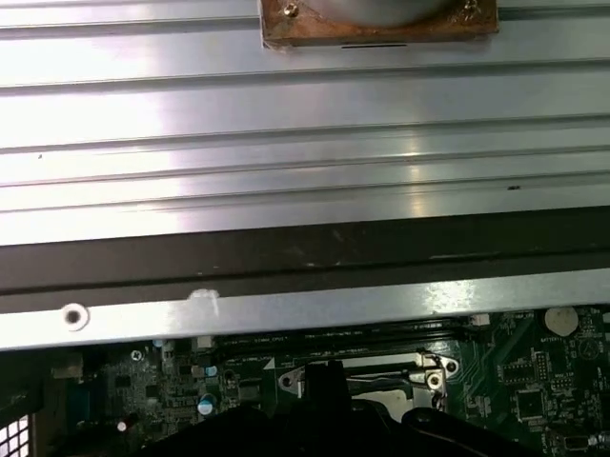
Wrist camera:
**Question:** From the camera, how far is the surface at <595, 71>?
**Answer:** 261 mm

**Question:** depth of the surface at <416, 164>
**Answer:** 255 mm

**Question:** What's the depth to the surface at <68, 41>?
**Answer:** 242 mm

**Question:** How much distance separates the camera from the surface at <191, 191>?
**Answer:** 246 mm

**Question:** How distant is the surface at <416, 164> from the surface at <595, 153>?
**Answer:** 128 mm

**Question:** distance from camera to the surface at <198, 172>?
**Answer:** 247 mm

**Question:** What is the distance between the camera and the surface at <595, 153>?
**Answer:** 262 mm

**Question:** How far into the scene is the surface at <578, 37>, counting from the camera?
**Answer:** 260 mm

